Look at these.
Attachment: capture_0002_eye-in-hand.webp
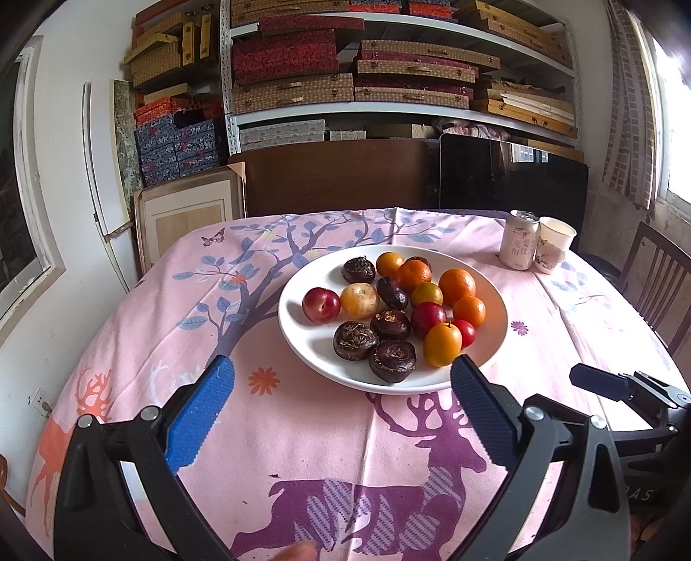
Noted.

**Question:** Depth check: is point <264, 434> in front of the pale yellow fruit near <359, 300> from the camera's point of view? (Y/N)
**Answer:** Y

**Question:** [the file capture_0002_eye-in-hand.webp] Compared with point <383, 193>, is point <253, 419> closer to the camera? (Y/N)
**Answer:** Y

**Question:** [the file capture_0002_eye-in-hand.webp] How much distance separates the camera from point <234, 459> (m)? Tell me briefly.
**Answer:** Approximately 0.168 meters.

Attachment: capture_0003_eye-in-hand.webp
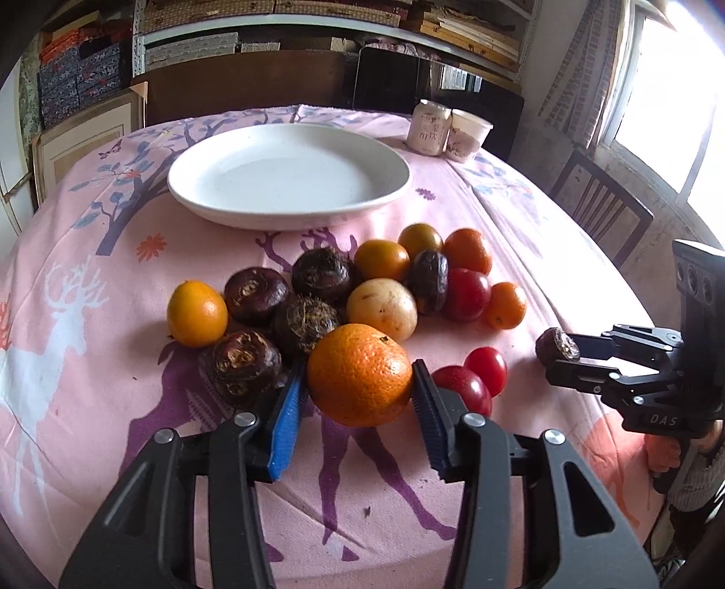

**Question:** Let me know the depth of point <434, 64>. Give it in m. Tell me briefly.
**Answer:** Maybe 0.867 meters.

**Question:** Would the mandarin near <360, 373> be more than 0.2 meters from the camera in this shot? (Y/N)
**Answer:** N

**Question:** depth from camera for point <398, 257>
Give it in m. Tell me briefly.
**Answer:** Approximately 0.182 meters.

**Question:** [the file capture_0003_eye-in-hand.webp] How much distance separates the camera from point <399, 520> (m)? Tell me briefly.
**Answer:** 0.103 meters.

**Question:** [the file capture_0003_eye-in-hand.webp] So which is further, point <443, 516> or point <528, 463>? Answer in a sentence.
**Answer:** Point <443, 516> sits farther back.

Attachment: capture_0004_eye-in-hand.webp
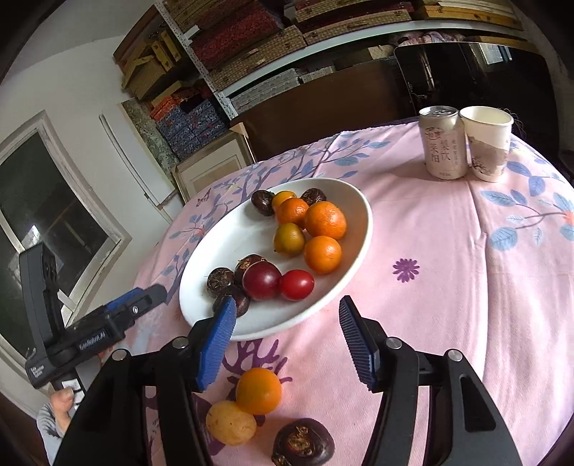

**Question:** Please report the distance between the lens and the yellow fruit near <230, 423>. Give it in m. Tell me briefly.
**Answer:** Looks like 0.122 meters.

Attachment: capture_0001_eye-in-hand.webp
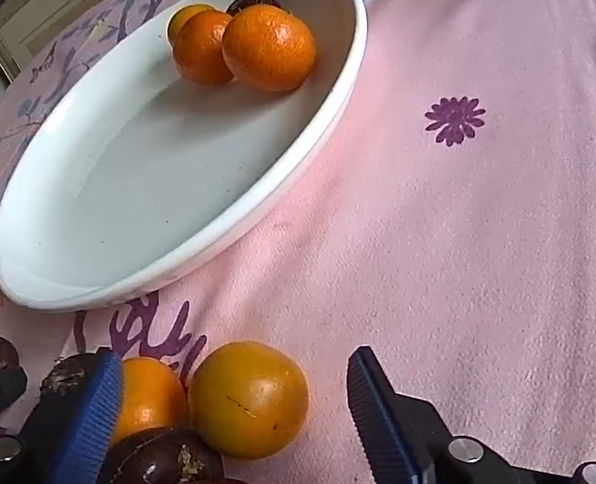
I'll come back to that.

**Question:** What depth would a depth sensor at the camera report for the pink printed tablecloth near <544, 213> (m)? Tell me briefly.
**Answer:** Around 0.145 meters.

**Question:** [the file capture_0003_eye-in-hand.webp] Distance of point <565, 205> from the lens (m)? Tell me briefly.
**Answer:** Roughly 0.866 meters from the viewpoint.

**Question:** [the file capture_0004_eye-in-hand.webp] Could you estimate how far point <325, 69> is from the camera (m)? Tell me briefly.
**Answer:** Maybe 0.818 meters.

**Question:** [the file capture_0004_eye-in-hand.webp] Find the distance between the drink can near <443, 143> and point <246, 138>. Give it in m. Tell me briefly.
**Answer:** Close to 1.083 meters.

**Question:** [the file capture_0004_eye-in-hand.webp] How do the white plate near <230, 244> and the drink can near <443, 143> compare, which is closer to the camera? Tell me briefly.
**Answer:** The drink can, I think.

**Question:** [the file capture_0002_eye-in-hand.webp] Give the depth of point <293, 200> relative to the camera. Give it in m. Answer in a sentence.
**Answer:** The camera is 1.129 meters from point <293, 200>.

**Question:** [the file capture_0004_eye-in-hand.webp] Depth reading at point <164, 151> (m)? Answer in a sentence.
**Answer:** Its depth is about 1.337 meters.

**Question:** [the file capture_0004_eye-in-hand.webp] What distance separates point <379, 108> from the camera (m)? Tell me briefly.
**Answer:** 0.816 meters.

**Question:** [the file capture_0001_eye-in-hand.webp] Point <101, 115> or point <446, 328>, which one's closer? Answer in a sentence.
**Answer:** It's point <446, 328>.

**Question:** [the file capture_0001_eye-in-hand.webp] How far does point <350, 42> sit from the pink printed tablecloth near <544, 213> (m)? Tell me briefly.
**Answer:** approx 0.111 meters

